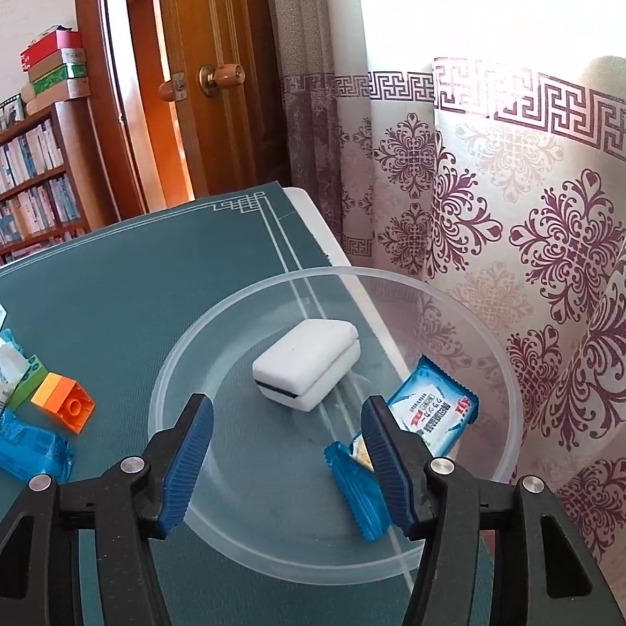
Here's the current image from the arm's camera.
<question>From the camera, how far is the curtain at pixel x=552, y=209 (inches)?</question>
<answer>Roughly 7.9 inches.</answer>
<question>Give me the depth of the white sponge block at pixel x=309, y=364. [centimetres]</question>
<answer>Roughly 18.6 centimetres.</answer>
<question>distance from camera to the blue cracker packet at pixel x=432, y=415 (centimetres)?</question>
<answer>Roughly 16.6 centimetres.</answer>
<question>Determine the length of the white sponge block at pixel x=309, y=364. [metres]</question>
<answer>Roughly 0.070 metres.</answer>
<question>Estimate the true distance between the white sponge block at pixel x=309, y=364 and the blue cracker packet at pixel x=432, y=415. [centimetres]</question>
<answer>Roughly 7.7 centimetres.</answer>
